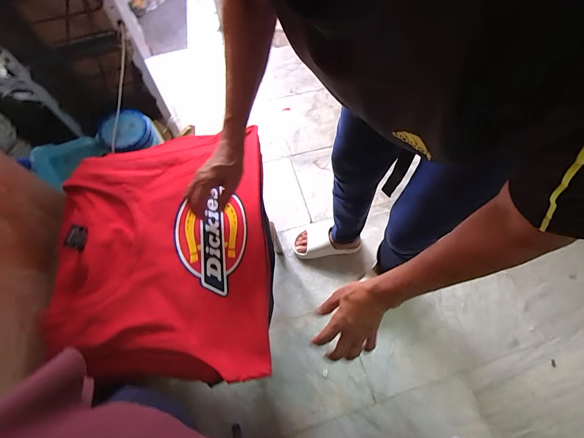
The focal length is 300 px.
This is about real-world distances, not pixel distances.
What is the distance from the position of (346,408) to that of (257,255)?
25.20 inches

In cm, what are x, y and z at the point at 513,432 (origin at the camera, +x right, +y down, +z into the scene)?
(64.3, 61.8, 87.1)

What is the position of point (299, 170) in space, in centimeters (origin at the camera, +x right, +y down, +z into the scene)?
(2.8, -19.3, 119.7)

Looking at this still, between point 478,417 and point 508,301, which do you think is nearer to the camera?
point 478,417

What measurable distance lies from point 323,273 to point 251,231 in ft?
1.80

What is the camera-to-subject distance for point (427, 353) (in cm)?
96.0

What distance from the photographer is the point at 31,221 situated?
1.782 ft

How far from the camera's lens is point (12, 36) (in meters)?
0.80

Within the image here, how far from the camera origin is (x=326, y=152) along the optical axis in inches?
48.17

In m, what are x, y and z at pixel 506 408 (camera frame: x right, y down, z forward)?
(0.636, 0.564, 0.893)

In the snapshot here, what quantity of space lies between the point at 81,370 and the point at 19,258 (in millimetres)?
353

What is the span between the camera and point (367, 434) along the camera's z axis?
2.838 feet

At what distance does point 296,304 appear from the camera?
1.00 metres

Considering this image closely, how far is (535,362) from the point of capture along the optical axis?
94.4cm

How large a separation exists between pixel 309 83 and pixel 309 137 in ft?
0.96

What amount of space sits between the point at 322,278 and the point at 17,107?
1.03m

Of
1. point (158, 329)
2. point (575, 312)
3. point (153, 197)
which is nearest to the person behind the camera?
point (158, 329)

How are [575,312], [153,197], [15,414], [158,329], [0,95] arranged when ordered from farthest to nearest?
1. [575,312]
2. [0,95]
3. [153,197]
4. [158,329]
5. [15,414]

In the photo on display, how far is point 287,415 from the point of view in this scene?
0.87 meters

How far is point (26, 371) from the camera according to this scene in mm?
406

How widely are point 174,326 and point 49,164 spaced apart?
1.733ft

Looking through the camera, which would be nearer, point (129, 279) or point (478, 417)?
point (129, 279)

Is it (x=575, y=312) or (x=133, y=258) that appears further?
(x=575, y=312)
